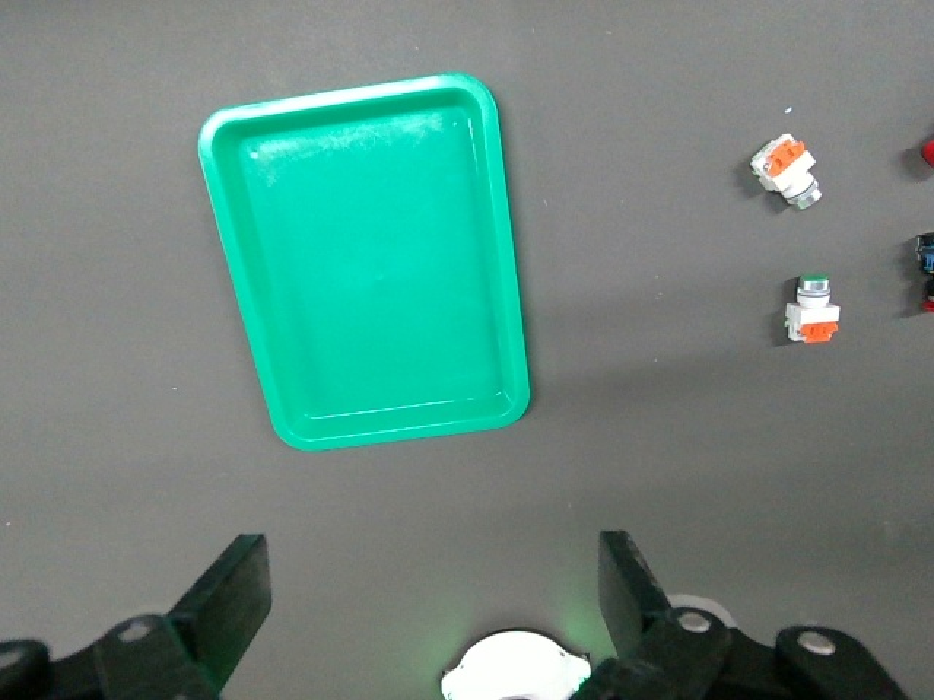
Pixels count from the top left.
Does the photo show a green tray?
yes
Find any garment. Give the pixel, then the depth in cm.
I can't find the garment in this picture.
